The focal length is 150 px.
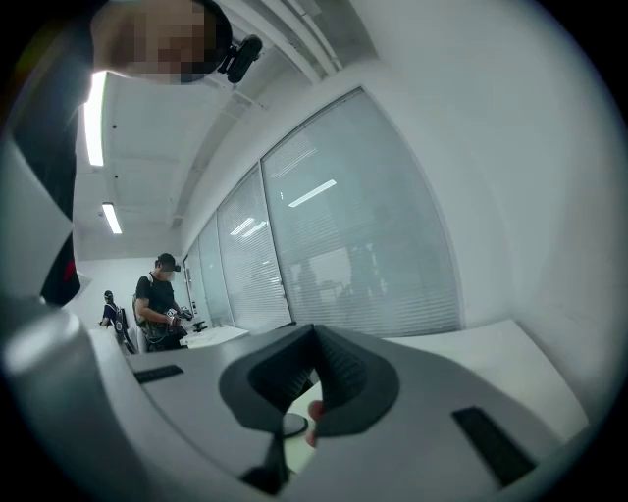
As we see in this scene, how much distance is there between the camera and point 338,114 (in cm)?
79.7

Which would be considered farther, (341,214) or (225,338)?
(225,338)

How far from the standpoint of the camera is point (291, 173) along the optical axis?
1.01 metres

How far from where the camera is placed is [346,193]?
79.0 cm

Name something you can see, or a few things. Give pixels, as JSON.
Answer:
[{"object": "person", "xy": [162, 305]}]

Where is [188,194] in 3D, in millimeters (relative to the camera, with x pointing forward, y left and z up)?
(2467, 2732, 1203)

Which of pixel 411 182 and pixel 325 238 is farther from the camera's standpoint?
pixel 325 238

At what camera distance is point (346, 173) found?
786 millimetres

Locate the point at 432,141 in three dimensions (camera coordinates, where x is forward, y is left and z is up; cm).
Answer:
(51.0, -56.1, 53.2)

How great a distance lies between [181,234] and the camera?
3.15 meters

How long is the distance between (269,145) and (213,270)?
67.94 inches

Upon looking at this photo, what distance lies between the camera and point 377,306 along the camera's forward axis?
71.3cm

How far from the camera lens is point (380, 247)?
2.307 ft

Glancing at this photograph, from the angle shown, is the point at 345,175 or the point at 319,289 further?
the point at 319,289

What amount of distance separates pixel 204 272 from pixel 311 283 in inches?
82.92

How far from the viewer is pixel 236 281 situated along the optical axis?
1448 mm

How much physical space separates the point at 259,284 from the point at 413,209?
124.0 cm

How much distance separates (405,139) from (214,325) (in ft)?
10.09
